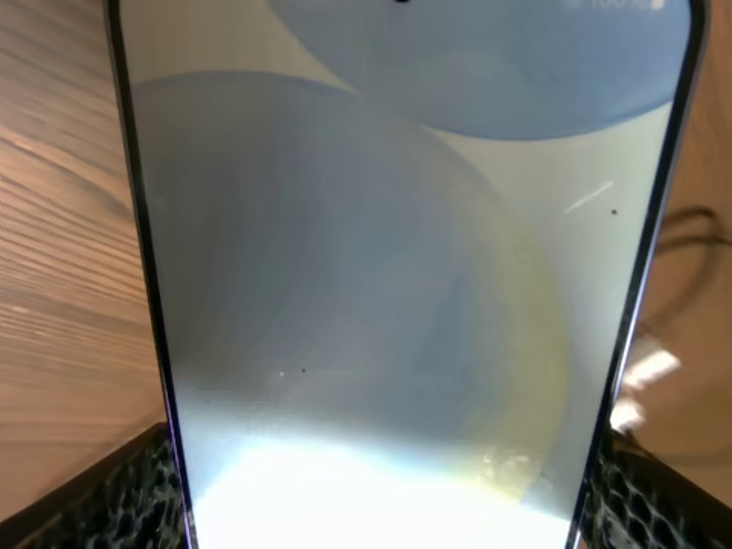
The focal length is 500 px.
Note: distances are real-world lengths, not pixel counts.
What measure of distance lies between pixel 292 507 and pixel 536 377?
0.05 metres

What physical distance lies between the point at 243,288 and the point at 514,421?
4.9 centimetres

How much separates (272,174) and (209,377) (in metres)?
0.04

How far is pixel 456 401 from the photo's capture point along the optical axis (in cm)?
8.0

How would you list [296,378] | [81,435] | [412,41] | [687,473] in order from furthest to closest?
[687,473] → [81,435] → [296,378] → [412,41]

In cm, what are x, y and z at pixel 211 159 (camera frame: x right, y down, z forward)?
(-2.1, -1.6, 6.9)

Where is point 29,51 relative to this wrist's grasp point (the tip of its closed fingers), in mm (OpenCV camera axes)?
(-101, -98, 52)

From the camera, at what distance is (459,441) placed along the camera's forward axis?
3.26 inches

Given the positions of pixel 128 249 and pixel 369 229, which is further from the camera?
pixel 128 249

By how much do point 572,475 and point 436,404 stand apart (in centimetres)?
2.8

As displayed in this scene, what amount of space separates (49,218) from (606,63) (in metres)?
0.20

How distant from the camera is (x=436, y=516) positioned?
90 millimetres

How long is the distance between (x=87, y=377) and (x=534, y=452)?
0.852 ft

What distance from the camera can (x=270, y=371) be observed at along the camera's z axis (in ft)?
0.27

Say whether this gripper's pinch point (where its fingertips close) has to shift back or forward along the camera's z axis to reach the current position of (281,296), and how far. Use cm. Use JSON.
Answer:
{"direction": "back", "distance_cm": 1.9}

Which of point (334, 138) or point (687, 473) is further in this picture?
point (687, 473)

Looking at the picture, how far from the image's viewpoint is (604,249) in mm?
69

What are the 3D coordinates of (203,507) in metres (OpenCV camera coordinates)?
(-0.030, 0.043, 0.092)

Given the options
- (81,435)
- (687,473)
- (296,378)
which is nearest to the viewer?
(296,378)

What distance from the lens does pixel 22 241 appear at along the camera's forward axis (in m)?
0.20

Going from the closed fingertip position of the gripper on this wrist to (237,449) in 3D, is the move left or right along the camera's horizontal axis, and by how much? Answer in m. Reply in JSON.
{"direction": "left", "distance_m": 0.027}

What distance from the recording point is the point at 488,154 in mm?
65

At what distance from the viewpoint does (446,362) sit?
3.05 inches

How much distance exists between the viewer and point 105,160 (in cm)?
17.9

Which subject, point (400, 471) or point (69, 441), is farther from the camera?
point (69, 441)

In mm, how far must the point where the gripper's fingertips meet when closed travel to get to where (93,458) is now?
321

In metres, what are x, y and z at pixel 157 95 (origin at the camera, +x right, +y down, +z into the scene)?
(-0.027, -0.024, 0.067)
